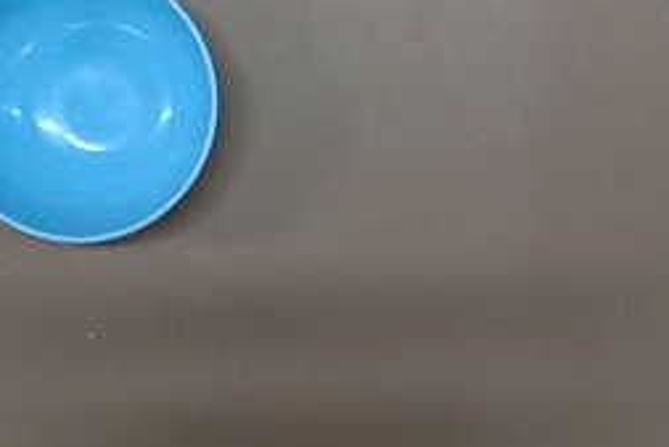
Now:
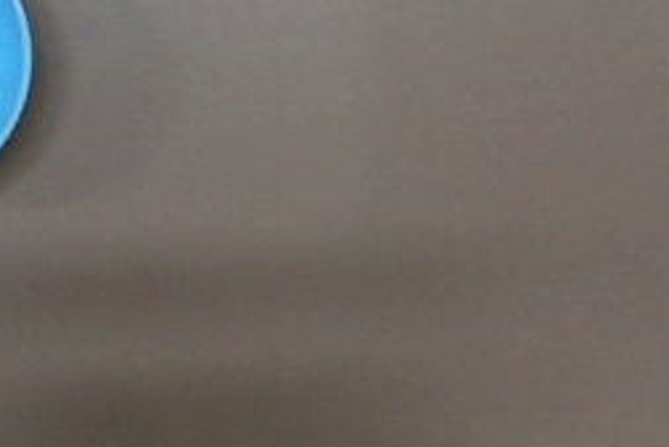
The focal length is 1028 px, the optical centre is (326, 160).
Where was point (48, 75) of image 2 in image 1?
[232, 117]
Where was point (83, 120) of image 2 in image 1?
[264, 159]
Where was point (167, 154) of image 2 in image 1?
[345, 191]
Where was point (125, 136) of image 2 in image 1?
[304, 174]
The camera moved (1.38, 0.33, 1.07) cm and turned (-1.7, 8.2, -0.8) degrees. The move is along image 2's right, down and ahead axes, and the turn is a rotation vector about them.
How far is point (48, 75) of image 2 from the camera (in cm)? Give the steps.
In image 1: (232, 117)
Lens distortion: small
Without the rotation = (232, 117) rotated by (1.7, -8.2, 0.8) degrees = (81, 83)
Shift in x = 81 - 48 = 33 px
Pixels from centre = 81 - 326 = -245 px
Depth = (focal length * move right - pixels from centre * move ahead) / shift = (1028 * 1.38 - (-245) * 1.07) / 33 = (1418.64 - (-262.15)) / 33 = 1680.79 / 33 = 50.9 cm
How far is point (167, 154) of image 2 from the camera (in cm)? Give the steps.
In image 1: (345, 191)
Lens distortion: small
Without the rotation = (345, 191) rotated by (1.7, -8.2, 0.8) degrees = (197, 160)
Shift in x = 197 - 167 = 30 px
Pixels from centre = 197 - 326 = -129 px
Depth = (focal length * move right - pixels from centre * move ahead) / shift = (1028 * 1.38 - (-129) * 1.07) / 30 = (1418.64 - (-138.03)) / 30 = 1556.67 / 30 = 51.9 cm
